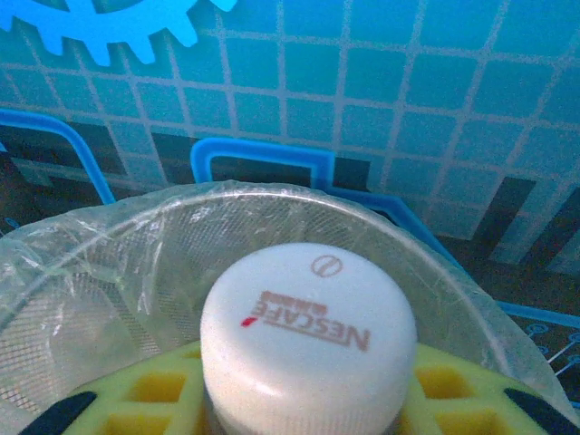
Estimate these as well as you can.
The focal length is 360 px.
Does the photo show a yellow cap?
No
